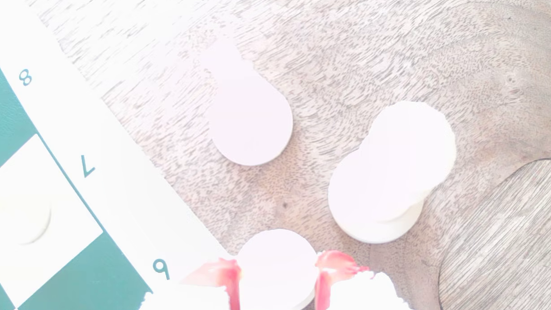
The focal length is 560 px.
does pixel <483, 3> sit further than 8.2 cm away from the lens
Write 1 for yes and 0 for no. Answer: 1
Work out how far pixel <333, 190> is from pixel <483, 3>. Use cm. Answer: ~7.9 cm
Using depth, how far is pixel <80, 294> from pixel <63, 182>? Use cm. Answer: ~3.3 cm
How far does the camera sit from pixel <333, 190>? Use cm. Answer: ~14.2 cm
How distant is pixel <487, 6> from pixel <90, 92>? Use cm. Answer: ~12.6 cm
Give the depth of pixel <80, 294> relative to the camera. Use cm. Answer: ~13.9 cm
